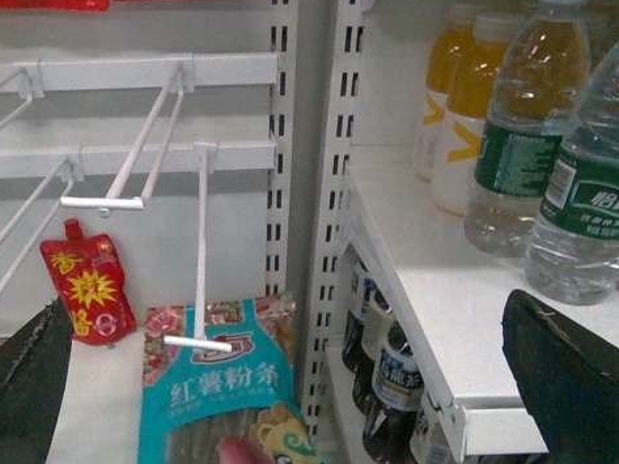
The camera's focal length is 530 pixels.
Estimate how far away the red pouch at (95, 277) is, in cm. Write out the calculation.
Physical size ≈ 8.7 cm
Endpoints: (59, 292), (121, 268)
Apparent size = √((121 - 59)² + (292 - 268)²) = 66 px
Depth = focal length × physical size / apparent size = 530 × 8.7 / 66 = 69.9 cm
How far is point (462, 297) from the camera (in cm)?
40.8
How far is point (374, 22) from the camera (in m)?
0.550
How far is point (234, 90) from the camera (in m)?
0.574
